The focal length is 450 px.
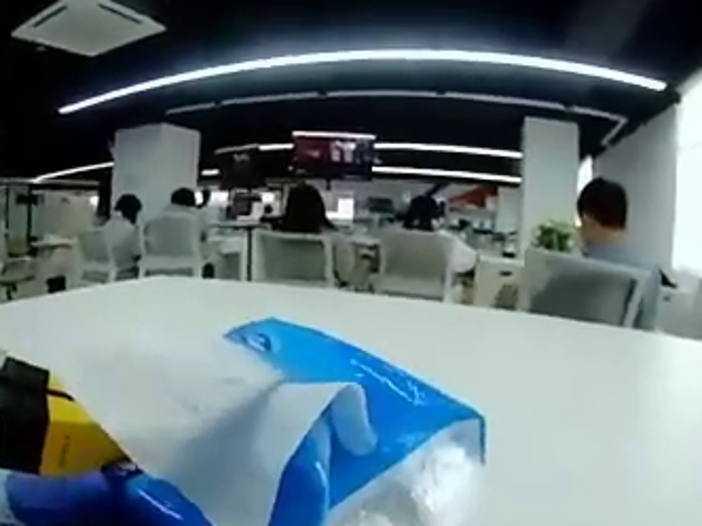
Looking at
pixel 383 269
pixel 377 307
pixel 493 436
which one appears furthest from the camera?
pixel 383 269

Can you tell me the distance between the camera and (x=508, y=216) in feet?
16.859

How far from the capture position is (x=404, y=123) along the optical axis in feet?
17.502

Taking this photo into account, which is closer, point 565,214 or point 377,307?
point 377,307

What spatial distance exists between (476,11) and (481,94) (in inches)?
63.08

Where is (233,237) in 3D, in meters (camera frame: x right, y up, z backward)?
(-0.924, 0.216, -3.458)

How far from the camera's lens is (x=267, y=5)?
10.325 feet

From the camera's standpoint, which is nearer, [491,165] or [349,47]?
[349,47]

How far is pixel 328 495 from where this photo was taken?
0.122 metres

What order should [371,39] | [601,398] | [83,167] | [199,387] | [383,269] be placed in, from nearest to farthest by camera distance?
[199,387], [601,398], [383,269], [371,39], [83,167]

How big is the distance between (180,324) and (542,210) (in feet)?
16.219

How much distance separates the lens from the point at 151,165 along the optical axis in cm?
483.0

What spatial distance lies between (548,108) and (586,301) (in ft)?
12.911

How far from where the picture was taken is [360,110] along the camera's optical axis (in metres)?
5.344

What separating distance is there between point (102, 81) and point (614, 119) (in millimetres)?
5730

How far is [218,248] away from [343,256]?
1108 mm

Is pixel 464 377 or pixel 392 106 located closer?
pixel 464 377

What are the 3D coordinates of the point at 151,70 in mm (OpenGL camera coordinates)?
(-1934, 2051, -3912)

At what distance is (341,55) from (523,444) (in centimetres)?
416.3

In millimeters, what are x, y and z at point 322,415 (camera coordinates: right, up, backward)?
(-9, -49, -138)

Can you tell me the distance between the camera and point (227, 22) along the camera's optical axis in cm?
332.9

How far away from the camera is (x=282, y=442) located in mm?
128

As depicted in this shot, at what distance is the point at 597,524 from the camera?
0.181 metres
